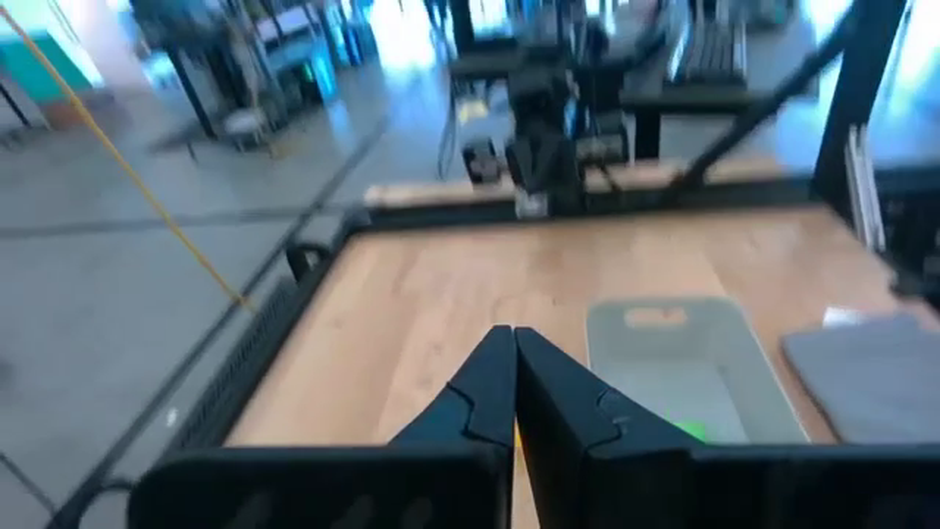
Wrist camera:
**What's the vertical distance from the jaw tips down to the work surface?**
About 31.6 cm.

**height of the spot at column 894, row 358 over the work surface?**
About 1.6 cm.

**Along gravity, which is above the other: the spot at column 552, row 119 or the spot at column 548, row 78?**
The spot at column 548, row 78.

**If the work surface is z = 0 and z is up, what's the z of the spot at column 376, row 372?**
About 0.0 cm.

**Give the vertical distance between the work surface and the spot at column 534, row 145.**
About 18.8 cm.

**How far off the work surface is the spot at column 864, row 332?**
About 1.6 cm.

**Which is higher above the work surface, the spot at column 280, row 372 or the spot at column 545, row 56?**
The spot at column 545, row 56.

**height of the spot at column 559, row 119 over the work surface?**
About 20.5 cm.

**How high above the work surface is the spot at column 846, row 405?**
About 1.9 cm.

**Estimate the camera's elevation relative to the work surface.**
About 39.8 cm.

